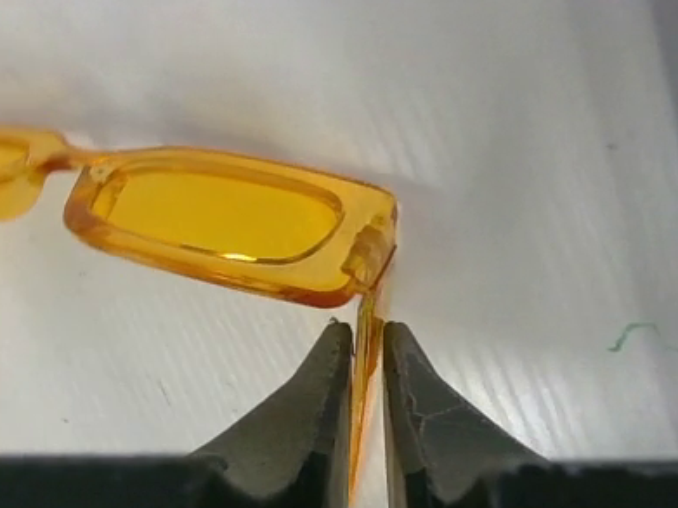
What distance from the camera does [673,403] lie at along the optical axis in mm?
145

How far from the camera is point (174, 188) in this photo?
16.2 centimetres

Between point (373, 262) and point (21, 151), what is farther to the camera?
point (21, 151)

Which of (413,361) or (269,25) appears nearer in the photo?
(413,361)

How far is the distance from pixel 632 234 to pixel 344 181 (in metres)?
0.063

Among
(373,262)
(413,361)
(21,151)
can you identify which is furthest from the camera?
(21,151)

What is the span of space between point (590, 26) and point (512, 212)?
0.132ft

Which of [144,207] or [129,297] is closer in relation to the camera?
[144,207]

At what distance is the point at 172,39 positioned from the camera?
0.159 meters

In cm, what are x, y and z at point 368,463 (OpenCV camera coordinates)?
(0.8, 5.5, 17.6)

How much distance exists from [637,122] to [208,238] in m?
0.096

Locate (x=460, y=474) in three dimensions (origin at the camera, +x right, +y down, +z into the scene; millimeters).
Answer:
(13, 23, 70)

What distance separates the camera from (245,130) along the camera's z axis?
0.160 metres

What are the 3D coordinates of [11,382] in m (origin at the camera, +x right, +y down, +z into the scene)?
(-0.099, 0.039, 0.209)

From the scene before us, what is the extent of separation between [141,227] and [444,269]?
7.2 centimetres

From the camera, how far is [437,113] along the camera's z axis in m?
0.144

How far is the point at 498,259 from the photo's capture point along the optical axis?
14.9 centimetres

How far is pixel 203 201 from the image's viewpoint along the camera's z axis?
0.159 m

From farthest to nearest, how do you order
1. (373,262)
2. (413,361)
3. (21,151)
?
1. (21,151)
2. (373,262)
3. (413,361)

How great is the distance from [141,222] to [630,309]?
4.45 inches

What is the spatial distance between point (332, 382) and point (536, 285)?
0.204 ft

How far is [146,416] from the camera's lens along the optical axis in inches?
7.71

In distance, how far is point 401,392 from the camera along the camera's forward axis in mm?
102
